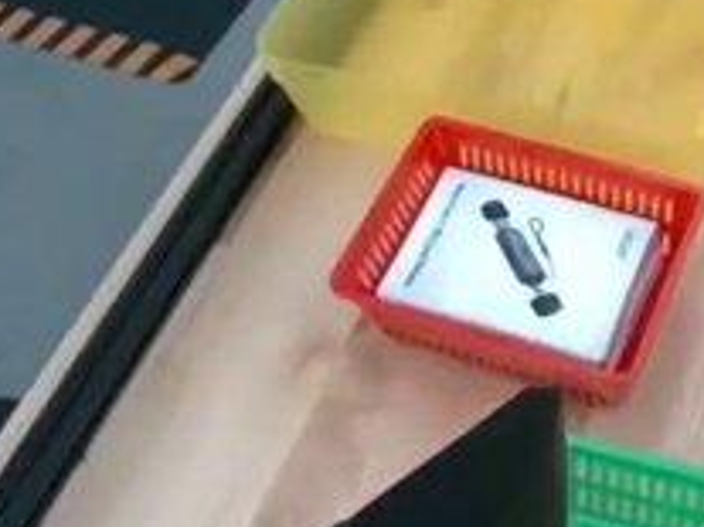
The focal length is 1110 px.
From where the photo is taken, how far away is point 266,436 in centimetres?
55.5

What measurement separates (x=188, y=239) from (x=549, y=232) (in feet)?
0.64

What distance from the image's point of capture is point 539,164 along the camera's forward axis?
55.4 cm

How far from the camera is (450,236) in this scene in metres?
0.56

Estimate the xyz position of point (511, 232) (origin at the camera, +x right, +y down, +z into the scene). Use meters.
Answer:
(0.079, -0.015, 0.545)

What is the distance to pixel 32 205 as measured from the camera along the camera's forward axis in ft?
5.87

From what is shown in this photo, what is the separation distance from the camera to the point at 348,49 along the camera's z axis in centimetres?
69.0

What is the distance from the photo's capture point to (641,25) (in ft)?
2.15

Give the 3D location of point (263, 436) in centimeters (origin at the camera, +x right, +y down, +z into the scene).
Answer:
(-3.8, 8.3, 55.5)

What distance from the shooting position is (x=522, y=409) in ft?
0.32

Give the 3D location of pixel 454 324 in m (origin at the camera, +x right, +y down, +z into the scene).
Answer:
(0.048, 0.028, 0.515)

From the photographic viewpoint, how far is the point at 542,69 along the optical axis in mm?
652

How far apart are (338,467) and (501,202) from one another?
152 millimetres

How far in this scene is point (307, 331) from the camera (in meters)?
0.58
